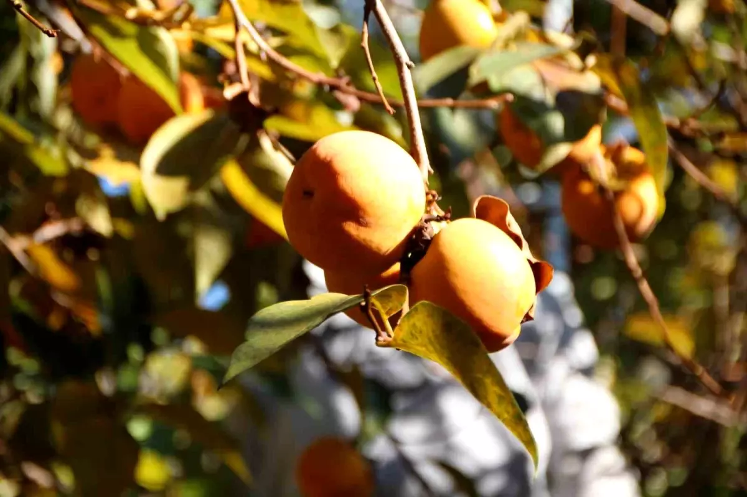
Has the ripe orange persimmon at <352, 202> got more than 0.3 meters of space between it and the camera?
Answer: Yep
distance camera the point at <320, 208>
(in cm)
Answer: 53.5 centimeters
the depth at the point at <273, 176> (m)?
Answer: 0.768 meters
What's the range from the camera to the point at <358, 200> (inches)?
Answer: 20.8 inches
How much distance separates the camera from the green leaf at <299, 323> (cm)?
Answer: 49.7 centimeters
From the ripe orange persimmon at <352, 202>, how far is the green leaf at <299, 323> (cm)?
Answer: 6.3 centimeters
